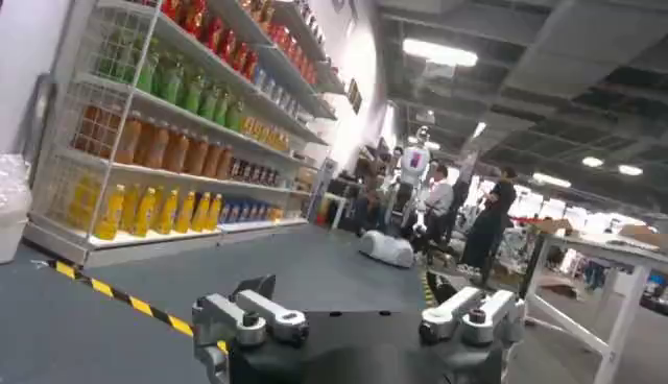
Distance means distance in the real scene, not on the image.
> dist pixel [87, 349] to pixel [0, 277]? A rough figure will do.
Approx. 0.5 m
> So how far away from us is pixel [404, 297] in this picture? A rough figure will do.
Approx. 2.6 m
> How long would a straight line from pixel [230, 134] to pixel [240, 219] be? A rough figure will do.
Approx. 1.0 m
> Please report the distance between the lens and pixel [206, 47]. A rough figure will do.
Approx. 1.5 m
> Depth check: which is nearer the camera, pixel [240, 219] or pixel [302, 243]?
Pixel [240, 219]
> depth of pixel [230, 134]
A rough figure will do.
Approx. 2.1 m
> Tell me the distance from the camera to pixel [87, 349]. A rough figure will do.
Approx. 0.9 m
